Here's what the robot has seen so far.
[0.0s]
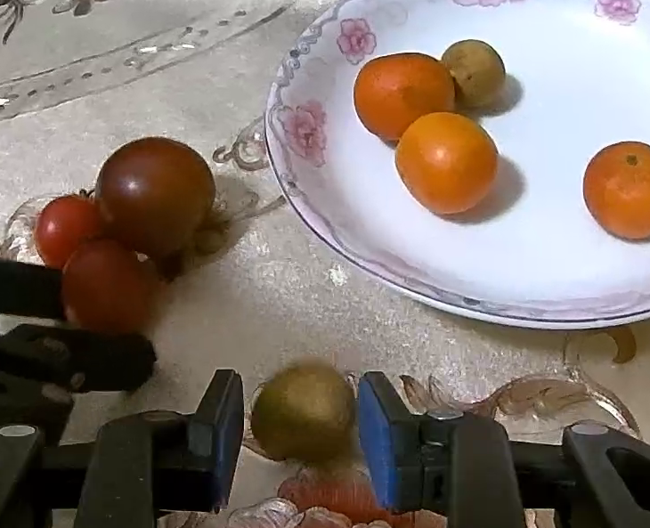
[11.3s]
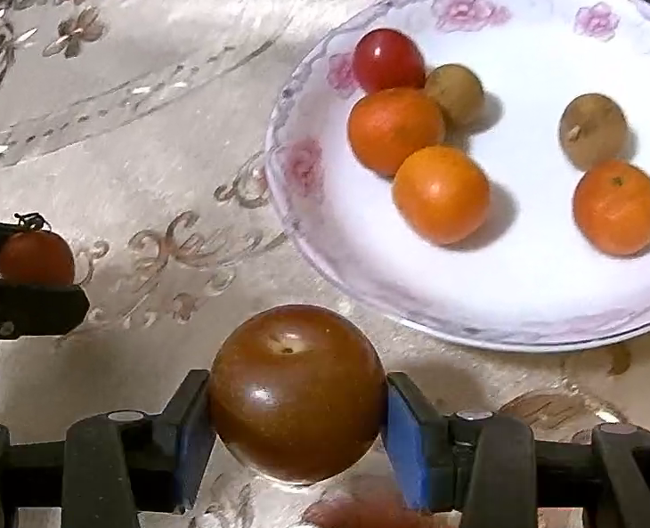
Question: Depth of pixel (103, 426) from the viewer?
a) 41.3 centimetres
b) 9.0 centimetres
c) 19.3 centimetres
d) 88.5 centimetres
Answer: b) 9.0 centimetres

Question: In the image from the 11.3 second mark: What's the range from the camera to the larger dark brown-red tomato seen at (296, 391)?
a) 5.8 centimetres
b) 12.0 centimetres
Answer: b) 12.0 centimetres

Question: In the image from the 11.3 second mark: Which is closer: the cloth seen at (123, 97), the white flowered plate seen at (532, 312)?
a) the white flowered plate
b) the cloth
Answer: a) the white flowered plate

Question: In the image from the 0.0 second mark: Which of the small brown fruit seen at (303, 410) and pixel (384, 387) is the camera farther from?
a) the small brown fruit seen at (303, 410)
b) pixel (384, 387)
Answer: a) the small brown fruit seen at (303, 410)

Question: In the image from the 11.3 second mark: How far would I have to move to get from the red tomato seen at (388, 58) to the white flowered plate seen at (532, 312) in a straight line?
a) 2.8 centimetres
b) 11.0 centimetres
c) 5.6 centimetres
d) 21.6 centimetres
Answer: b) 11.0 centimetres

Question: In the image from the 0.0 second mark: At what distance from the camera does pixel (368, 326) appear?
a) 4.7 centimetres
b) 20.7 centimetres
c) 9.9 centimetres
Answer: b) 20.7 centimetres

